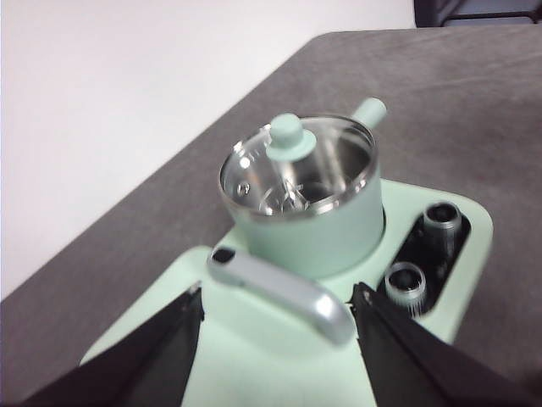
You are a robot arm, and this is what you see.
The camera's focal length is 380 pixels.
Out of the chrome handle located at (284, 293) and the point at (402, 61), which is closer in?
the chrome handle located at (284, 293)

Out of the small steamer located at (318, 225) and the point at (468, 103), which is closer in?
the small steamer located at (318, 225)

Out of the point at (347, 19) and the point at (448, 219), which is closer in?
the point at (448, 219)

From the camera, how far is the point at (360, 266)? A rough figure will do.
15 in

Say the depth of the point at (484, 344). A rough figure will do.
13 in

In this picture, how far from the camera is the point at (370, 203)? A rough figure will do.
14 in

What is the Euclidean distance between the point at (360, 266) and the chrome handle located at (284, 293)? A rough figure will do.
4 in

